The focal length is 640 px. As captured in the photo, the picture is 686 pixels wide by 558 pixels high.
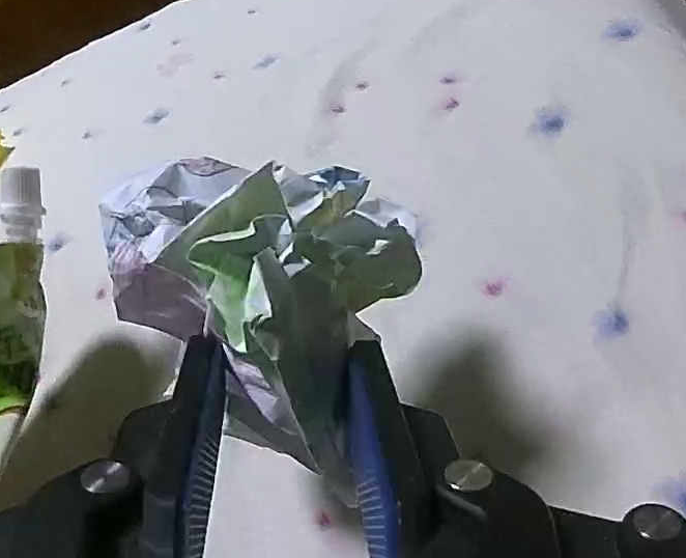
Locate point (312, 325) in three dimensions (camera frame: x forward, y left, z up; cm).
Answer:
(11.1, 0.5, -0.8)

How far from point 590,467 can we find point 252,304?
0.346 feet

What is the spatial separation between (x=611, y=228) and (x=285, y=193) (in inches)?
4.98

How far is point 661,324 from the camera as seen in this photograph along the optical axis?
0.563ft

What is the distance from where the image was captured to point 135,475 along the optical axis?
7.9 cm

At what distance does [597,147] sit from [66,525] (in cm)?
21.4

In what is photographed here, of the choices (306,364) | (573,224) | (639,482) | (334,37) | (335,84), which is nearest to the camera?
(306,364)

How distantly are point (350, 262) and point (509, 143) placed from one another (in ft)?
0.483

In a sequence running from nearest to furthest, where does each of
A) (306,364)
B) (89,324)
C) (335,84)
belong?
(306,364) → (89,324) → (335,84)

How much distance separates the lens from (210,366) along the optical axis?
107 millimetres

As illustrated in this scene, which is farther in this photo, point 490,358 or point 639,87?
point 639,87

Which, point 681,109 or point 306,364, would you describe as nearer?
point 306,364

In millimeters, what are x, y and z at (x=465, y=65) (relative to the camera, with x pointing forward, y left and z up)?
(282, -59, 97)

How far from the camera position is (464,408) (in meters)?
0.183

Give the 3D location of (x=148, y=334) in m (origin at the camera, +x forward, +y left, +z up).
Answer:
(0.254, 0.079, -0.024)

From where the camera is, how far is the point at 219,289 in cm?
11.4

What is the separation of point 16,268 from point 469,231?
0.507 feet

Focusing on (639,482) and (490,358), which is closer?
(639,482)

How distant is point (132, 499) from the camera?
76 mm

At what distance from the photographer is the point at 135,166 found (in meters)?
0.346

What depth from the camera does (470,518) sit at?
79 millimetres

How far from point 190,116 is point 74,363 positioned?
0.546 feet

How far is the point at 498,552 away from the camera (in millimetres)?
69
